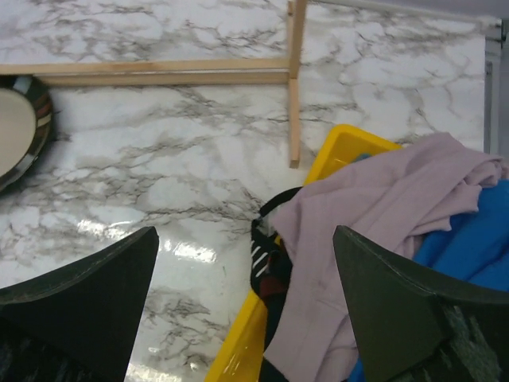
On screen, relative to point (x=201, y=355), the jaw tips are higher.
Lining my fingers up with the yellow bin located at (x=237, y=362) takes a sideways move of 0.014 meters left.
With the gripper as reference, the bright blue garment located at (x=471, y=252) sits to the right.
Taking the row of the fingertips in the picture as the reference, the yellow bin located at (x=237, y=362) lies below it.
